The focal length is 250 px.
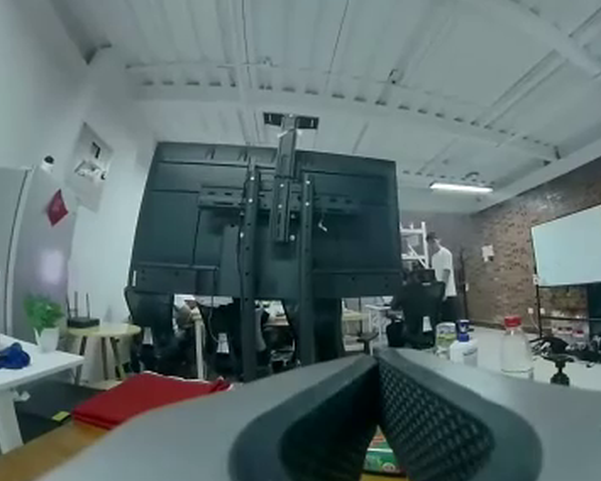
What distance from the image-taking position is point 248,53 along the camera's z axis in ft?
7.860

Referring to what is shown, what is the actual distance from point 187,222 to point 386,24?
2366mm

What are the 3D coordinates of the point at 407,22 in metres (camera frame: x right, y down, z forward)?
(0.854, -2.041, 1.762)

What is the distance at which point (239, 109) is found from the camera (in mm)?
3327

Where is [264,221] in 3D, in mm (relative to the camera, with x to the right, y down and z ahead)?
(-176, -95, 1301)

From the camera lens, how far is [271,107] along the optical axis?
301.8 cm

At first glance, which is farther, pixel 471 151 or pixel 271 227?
pixel 471 151

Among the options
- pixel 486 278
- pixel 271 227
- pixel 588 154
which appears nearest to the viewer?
pixel 271 227

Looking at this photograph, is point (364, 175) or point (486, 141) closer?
point (364, 175)

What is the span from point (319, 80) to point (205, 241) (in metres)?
2.400

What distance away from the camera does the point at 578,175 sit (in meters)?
2.674

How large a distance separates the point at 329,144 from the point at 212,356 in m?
3.423

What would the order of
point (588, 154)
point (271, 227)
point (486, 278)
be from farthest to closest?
point (486, 278)
point (588, 154)
point (271, 227)

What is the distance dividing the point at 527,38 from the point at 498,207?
439.5 cm

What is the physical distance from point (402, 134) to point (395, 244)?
3.006 meters

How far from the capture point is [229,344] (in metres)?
2.504

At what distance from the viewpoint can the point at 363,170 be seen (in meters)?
1.458

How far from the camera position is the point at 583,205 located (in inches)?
102.07

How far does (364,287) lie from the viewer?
4.165 feet

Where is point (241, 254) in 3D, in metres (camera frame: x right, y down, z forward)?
(-0.265, 0.065, 1.188)

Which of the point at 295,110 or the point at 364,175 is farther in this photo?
the point at 295,110

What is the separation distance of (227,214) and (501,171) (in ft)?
18.856

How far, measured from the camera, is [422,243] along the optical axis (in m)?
4.984
